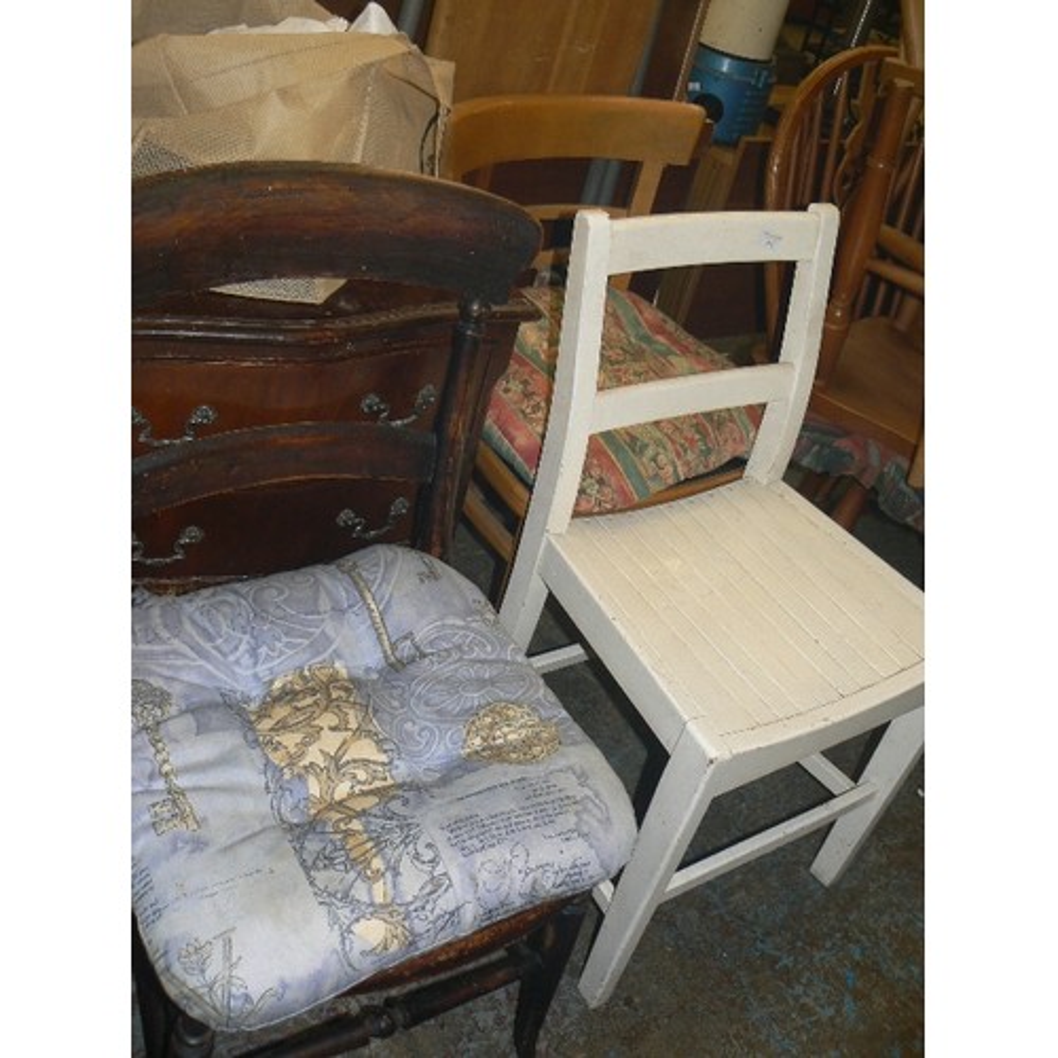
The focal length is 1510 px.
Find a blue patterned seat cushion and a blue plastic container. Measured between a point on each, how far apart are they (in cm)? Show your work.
Blue patterned seat cushion: pixel (348, 783), depth ≈ 140.1 cm
Blue plastic container: pixel (731, 92), depth ≈ 276.1 cm
Offset in the image plane ≈ 116.4 cm
Depth offset = 276.1 - 140.1 = 136.0 cm
Total distance = sqrt(offset in the image plane^2 + depth offset^2) = sqrt(116.4^2 + 136.0^2) = 179.0 cm
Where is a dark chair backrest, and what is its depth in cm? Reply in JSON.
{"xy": [309, 375], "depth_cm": 145.9}
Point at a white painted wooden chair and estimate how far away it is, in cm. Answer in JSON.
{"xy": [718, 587], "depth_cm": 168.4}
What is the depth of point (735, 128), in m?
2.81
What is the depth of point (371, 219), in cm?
134.1
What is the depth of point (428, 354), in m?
1.52
